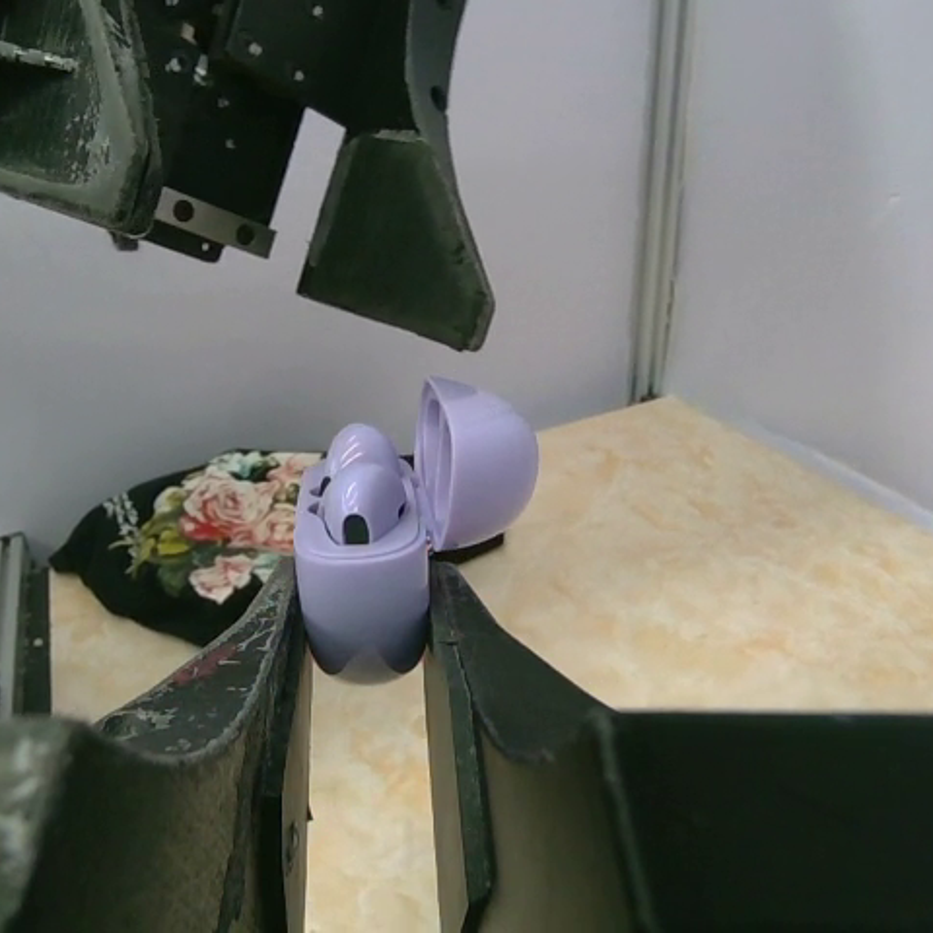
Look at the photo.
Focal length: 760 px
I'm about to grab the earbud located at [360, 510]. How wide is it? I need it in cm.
1.2 cm
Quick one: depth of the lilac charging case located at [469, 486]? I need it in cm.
11.0 cm
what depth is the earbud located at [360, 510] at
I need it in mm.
110 mm
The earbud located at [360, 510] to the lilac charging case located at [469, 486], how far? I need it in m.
0.016 m
